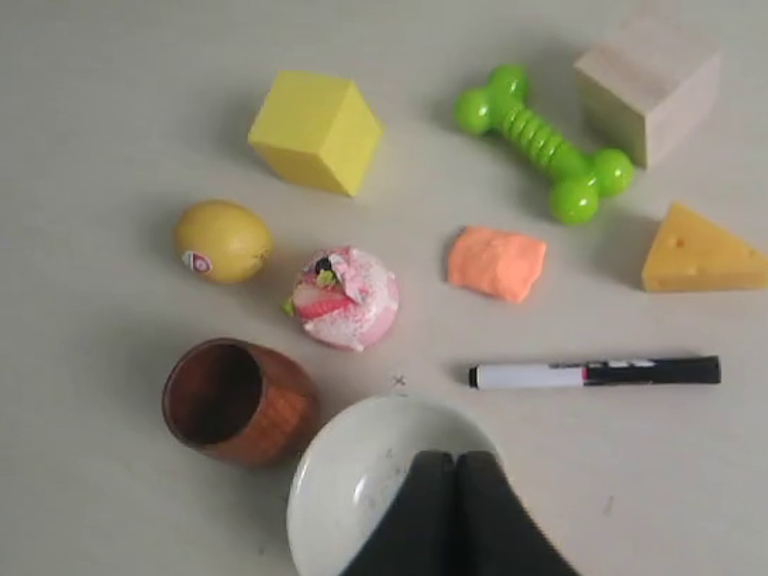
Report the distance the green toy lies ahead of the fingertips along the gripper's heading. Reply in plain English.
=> Only counting the approach direction, the green toy is forward of the fingertip plane by 340 mm.
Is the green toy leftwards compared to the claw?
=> No
